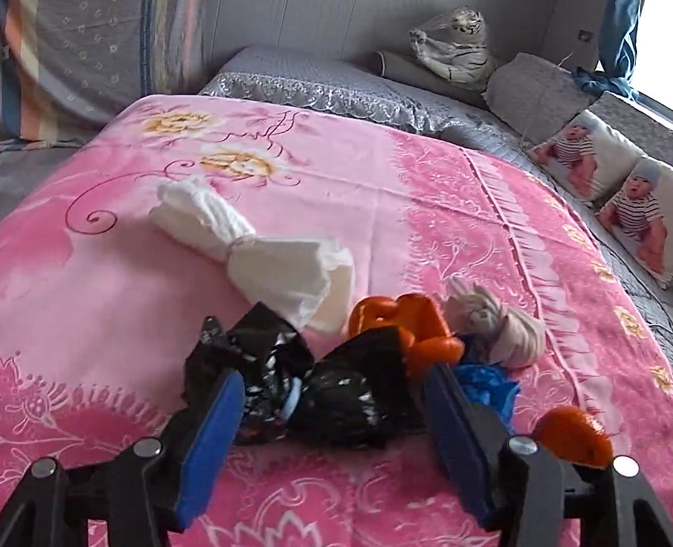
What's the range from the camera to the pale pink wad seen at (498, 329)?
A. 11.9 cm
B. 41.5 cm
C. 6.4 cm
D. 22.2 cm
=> D
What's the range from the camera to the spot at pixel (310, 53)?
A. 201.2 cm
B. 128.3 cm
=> A
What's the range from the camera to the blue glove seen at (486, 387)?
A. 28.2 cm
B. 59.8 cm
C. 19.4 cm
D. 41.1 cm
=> C
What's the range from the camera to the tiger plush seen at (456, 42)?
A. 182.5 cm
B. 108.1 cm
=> A
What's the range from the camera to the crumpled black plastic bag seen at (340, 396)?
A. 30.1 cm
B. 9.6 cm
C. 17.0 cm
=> C
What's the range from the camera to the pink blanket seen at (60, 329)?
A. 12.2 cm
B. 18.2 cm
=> B
